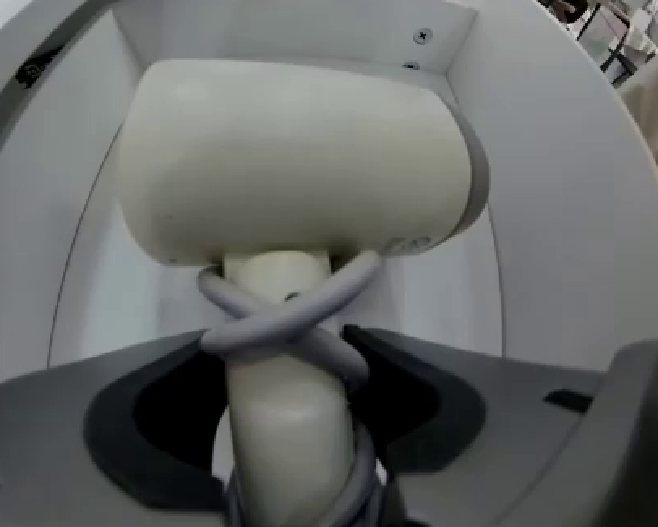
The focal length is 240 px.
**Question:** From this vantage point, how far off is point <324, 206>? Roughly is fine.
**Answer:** Roughly 64 mm.

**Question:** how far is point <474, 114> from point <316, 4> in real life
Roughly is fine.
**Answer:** Roughly 139 mm.

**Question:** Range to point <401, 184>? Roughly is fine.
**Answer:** Roughly 67 mm.

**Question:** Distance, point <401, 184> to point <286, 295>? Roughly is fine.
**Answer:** Roughly 45 mm.

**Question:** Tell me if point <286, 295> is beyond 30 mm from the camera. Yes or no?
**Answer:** Yes.

